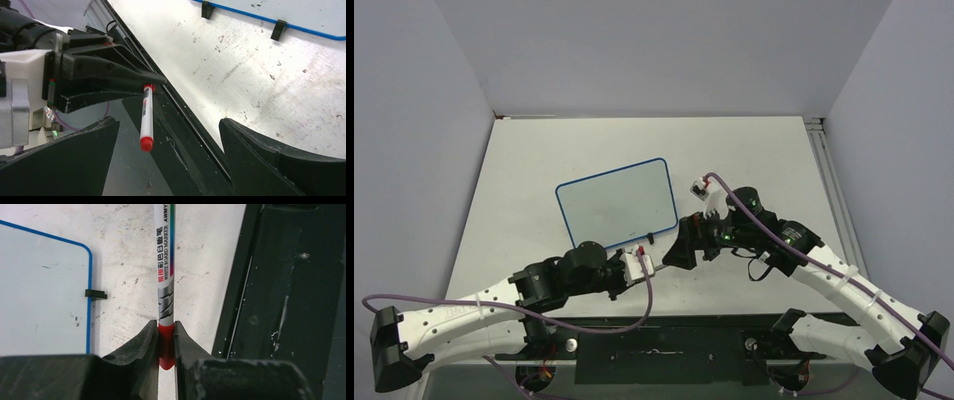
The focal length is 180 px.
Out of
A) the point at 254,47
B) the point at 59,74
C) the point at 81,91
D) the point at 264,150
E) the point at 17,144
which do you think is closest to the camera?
the point at 264,150

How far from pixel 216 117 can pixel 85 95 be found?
25.1cm

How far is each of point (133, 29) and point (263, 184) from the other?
0.51m

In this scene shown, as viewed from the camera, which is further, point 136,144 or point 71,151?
point 136,144

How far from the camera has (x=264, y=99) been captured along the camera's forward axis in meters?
0.30

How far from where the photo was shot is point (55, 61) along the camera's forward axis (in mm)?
156

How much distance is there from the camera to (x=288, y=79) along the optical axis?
285 millimetres

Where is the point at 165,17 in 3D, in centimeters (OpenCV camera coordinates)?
(-1.7, -19.7, 43.8)

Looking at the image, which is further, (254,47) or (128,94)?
(254,47)

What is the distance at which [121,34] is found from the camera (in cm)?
53.1

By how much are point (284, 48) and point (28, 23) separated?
357 mm

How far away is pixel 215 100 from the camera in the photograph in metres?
0.36

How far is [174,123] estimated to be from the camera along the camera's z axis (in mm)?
413

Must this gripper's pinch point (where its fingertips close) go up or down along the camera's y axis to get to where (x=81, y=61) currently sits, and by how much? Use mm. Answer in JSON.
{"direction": "up", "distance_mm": 51}

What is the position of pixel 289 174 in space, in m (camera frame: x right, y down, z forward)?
(0.041, 0.027, 0.061)

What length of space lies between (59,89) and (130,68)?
85 mm

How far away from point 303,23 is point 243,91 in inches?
5.24

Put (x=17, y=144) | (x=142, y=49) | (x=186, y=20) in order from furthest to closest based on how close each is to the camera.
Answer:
(x=142, y=49) > (x=186, y=20) > (x=17, y=144)

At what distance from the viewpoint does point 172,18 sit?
424mm

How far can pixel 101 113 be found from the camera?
1.907ft

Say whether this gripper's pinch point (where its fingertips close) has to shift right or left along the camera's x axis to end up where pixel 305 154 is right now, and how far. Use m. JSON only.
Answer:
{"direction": "right", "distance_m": 0.056}

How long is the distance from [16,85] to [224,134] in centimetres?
15.9

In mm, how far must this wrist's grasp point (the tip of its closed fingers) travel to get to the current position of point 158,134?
299

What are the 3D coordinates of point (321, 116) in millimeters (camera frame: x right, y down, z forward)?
(222, 28, 258)

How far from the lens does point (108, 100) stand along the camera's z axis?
8.26 inches

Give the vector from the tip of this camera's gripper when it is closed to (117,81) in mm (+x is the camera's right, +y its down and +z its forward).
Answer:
(-62, -37, 62)

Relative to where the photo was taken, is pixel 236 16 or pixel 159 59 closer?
pixel 236 16
